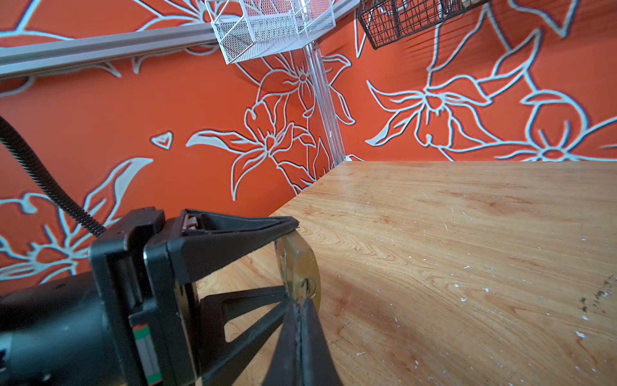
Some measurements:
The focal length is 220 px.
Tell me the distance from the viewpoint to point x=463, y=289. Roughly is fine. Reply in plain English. I'd say 10 inches.
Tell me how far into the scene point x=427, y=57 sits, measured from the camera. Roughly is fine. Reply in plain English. I'd say 19 inches.
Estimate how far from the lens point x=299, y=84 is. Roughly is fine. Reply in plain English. I'd say 27 inches.
